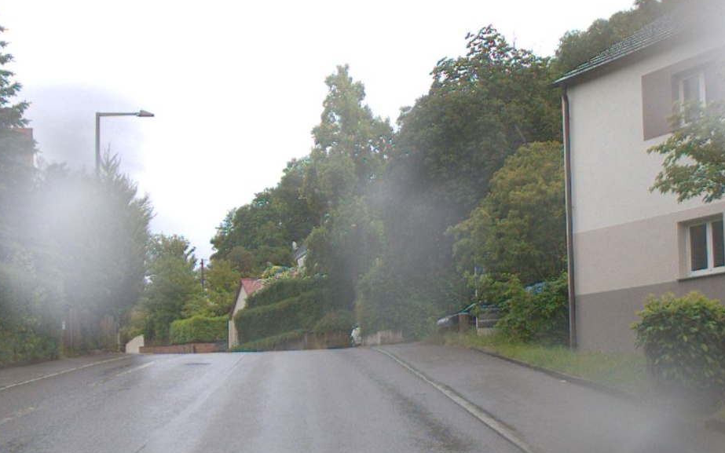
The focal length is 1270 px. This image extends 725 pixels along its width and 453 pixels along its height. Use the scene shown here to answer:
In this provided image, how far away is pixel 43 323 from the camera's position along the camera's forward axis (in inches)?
1262

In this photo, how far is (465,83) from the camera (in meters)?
42.0

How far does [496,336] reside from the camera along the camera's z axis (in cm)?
3355

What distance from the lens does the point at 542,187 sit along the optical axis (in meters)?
34.1

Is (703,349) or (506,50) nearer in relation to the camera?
(703,349)

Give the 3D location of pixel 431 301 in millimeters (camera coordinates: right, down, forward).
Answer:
(3152, 3261, 58038)

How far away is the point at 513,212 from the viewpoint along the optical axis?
34.1 m

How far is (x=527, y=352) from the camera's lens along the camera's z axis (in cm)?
2566

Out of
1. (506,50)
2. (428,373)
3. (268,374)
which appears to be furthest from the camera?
(506,50)

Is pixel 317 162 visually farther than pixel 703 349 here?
Yes

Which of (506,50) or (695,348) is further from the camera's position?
(506,50)

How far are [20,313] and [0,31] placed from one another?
7.86 meters

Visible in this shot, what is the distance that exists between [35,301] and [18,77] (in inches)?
244

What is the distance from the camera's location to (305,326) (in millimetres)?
76510

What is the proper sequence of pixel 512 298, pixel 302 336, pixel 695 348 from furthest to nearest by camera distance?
1. pixel 302 336
2. pixel 512 298
3. pixel 695 348

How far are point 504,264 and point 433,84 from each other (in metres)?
11.4

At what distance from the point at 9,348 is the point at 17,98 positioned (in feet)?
25.3

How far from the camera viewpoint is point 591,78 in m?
27.2

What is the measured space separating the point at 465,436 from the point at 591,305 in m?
13.6

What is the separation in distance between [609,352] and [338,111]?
5531 centimetres

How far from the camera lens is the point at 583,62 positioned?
28045mm

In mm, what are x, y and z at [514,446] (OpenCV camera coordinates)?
(1552, 2147, 12923)

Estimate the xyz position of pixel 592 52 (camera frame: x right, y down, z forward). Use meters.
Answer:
(5.00, -3.58, 27.77)
